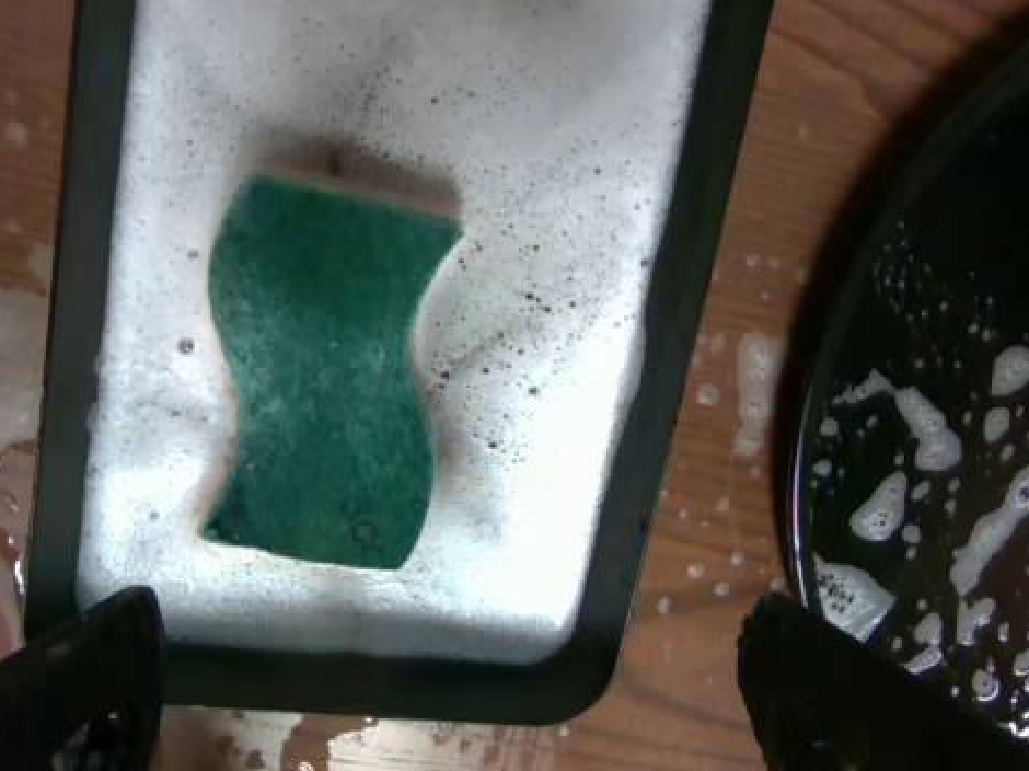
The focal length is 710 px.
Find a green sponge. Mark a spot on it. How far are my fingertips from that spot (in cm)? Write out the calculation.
Where the fingertips would meet: pixel (446, 629), depth ≈ 9.5 cm
Green sponge: pixel (331, 377), depth ≈ 21.8 cm
Ahead = object depth - fingertip depth = 21.8 - 9.5 = 12.3 cm
Right of the fingertips ≈ -3.6 cm
Down from the fingertips ≈ -3.4 cm
Distance = sqrt(ahead^2 + right^2 + down^2) = sqrt(12.3^2 + (-3.6)^2 + (-3.4)^2) = 13.3 cm
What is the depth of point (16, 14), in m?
0.211
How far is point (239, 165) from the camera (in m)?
0.220
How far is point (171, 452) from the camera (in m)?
0.231
